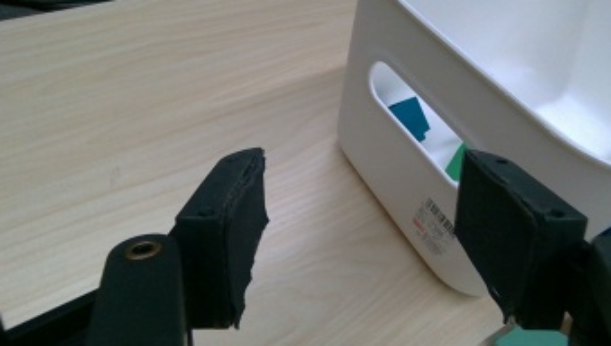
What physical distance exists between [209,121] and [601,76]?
0.341 meters

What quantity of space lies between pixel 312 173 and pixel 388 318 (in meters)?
0.114

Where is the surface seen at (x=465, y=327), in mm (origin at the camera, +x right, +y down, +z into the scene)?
(98, 94, 235)

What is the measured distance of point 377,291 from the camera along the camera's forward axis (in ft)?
0.804

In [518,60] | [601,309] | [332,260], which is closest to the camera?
[601,309]

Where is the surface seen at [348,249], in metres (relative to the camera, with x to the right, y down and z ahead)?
(0.029, 0.051, 0.260)

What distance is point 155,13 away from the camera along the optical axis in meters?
0.393

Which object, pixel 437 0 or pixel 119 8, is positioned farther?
pixel 119 8

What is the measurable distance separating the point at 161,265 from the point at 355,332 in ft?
0.622

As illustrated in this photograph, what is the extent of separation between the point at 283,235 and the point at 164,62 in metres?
0.200

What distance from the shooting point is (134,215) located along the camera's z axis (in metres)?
0.265

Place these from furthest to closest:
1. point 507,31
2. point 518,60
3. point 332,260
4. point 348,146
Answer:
1. point 518,60
2. point 507,31
3. point 348,146
4. point 332,260

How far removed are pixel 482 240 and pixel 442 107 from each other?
101 millimetres

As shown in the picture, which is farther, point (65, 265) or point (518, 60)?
point (518, 60)

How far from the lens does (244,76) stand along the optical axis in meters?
0.350

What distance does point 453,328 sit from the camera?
9.22 inches

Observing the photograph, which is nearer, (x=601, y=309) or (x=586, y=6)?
(x=601, y=309)

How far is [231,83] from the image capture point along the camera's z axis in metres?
0.343

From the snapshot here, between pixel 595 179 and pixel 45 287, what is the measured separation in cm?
27.7

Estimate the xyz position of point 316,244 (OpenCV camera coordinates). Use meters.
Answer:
(0.008, 0.047, 0.261)

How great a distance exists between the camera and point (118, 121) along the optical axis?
31.0 centimetres

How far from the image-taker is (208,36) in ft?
1.240

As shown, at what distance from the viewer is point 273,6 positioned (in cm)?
41.6
